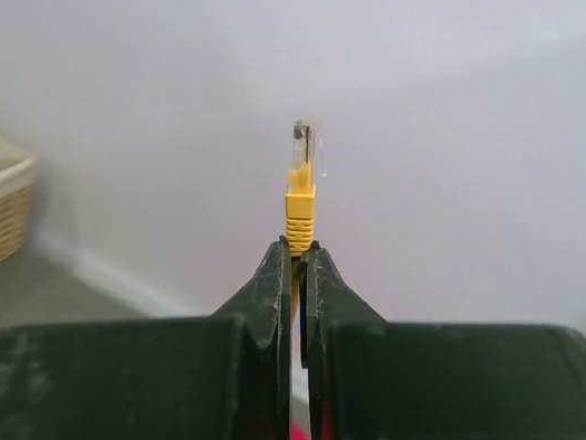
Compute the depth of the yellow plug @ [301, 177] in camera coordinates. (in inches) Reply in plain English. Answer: I'd estimate 5.1 in.
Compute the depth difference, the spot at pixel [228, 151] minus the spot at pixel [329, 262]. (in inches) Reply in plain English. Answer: About 18.8 in further away.
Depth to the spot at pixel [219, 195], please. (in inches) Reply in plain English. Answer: 25.1 in from the camera.
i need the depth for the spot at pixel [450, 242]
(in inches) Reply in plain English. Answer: The spot at pixel [450, 242] sits about 22.4 in away.
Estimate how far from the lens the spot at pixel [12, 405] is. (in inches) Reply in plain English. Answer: I'd estimate 1.3 in.
